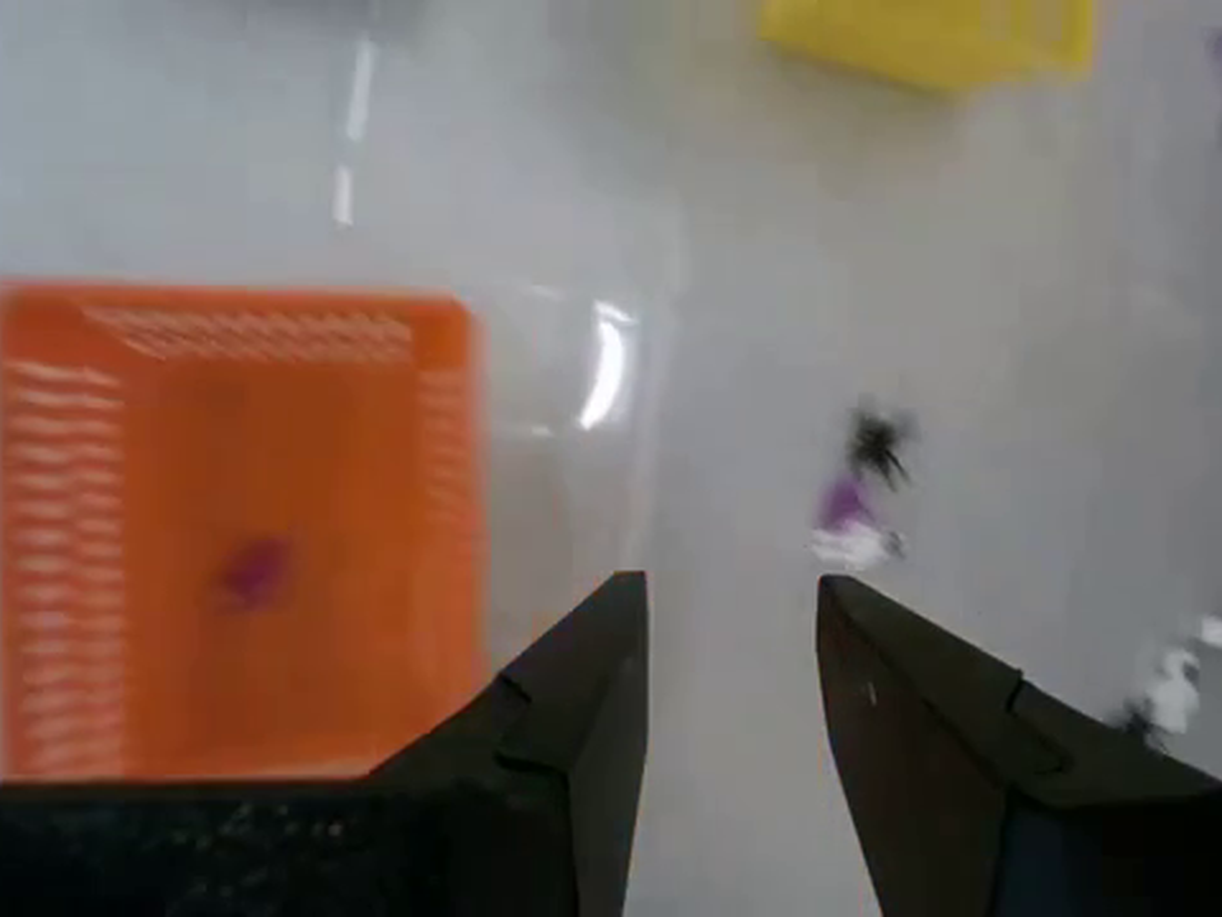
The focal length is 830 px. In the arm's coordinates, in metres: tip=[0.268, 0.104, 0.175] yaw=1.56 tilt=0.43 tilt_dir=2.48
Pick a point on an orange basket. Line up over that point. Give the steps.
Orange basket: at (225, 520)
Spot straight below the gripper: (552, 516)
Error right in the image ≈ -0.103 m
Error up in the image ≈ 0.002 m
Image right, in the arm's axes = (cos(yaw), sin(yaw)) = (cos(1.56), sin(1.56)) = (0.011, 1.000)
Image up, in the arm's axes = (-sin(yaw), cos(yaw)) = (-1.000, 0.011)
Move = error right × image right + error up × image up = -0.103 × (0.011, 1.000) + 0.002 × (-1.000, 0.011) = (-0.003, -0.103) m
Goal = tip + move = (0.268, 0.104) + (-0.003, -0.103) = (0.265, 0.001) m
Distance to move = √((-0.003)² + (-0.103)²) = 0.103 m
Lined up already (within 0.02 m)? 0.103 ≥ 0.02, so no
